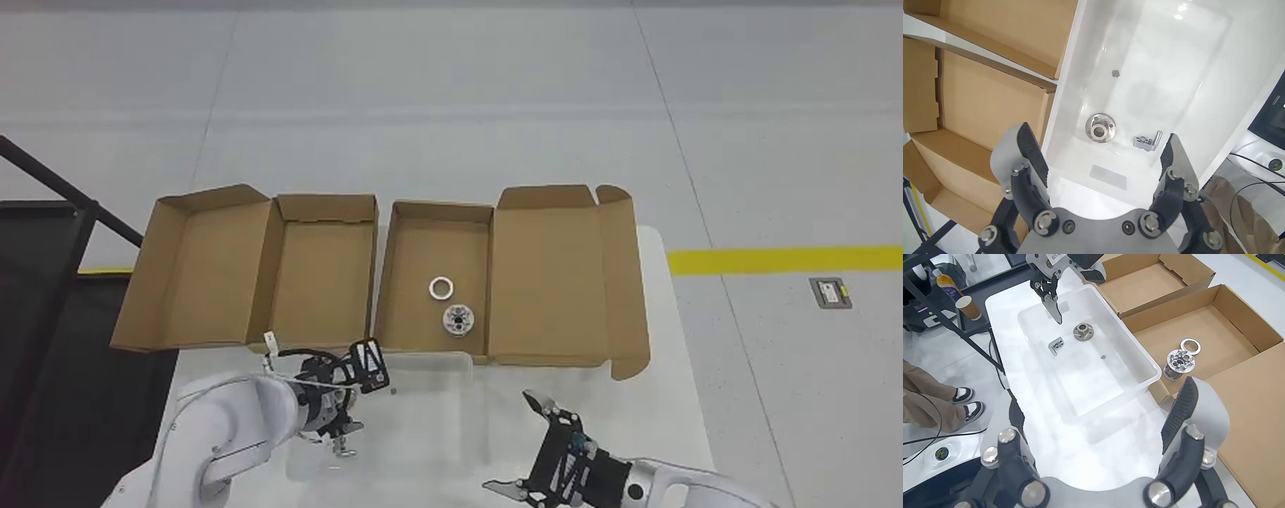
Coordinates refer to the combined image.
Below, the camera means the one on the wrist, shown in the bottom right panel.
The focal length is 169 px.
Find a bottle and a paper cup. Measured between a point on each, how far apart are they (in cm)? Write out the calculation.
Bottle: at (945, 285), depth ≈ 83.0 cm
Paper cup: at (968, 307), depth ≈ 90.4 cm
Gap in the image plane ≈ 12.7 cm
Depth gap = 90.4 − 83.0 = 7.4 cm
Distance = √(gap in the image plane² + depth gap²) = √(12.7² + 7.4²) = 14.7 cm
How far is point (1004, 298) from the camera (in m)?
0.569
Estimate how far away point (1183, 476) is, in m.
0.063
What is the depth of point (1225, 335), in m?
0.436
